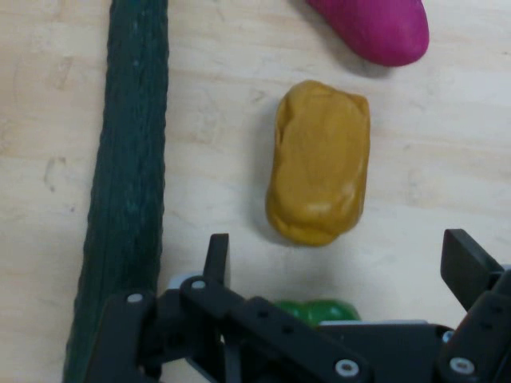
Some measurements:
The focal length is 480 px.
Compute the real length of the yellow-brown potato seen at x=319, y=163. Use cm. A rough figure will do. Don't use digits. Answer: Nine centimetres.
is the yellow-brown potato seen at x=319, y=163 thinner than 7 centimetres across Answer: Yes.
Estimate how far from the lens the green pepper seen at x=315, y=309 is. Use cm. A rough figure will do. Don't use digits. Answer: Twenty-two centimetres.
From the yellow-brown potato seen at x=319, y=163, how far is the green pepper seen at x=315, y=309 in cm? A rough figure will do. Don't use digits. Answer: Seven centimetres.
